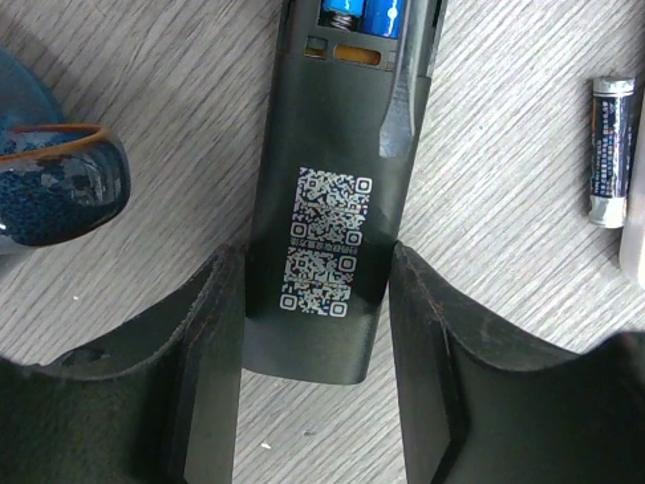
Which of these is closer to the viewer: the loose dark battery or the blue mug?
the blue mug
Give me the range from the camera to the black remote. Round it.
13 centimetres
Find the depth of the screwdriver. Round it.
13 centimetres
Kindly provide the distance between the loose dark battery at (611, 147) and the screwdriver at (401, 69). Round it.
6 centimetres
